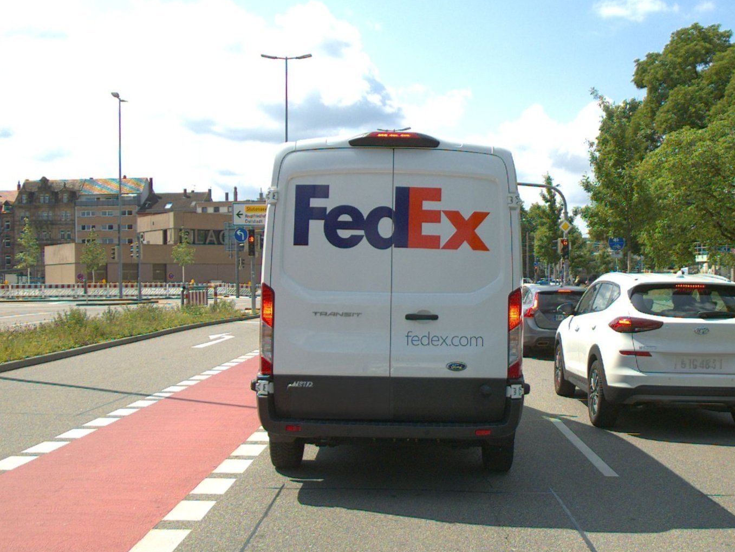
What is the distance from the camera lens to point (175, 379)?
44.1 ft

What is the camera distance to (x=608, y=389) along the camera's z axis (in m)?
9.16

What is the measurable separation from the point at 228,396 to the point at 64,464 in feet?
14.2

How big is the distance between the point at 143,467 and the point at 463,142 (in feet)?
11.9

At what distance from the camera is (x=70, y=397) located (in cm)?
1144

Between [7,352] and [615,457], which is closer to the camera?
[615,457]

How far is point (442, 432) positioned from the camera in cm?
604

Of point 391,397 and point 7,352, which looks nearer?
point 391,397

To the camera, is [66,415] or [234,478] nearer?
[234,478]

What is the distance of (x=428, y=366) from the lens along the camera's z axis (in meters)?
6.16

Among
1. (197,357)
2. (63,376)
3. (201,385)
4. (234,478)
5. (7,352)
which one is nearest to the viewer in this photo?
(234,478)

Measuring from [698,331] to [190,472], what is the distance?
5.10 m

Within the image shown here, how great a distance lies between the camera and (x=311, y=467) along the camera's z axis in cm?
663

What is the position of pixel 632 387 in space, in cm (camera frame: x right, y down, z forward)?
(274, 110, 888)

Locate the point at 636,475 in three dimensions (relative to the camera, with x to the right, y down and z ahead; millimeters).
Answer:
(2186, 1548, 6982)

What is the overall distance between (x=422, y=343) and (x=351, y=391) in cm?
60

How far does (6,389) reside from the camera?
12.1m

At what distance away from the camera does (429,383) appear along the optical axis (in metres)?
6.12

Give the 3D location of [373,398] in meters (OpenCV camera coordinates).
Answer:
(0.04, 0.83, 6.25)

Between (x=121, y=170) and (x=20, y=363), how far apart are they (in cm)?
4417

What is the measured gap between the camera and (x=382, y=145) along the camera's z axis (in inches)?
250

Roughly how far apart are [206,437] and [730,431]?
531 cm

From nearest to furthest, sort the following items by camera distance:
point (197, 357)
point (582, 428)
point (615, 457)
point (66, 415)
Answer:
point (615, 457) → point (582, 428) → point (66, 415) → point (197, 357)
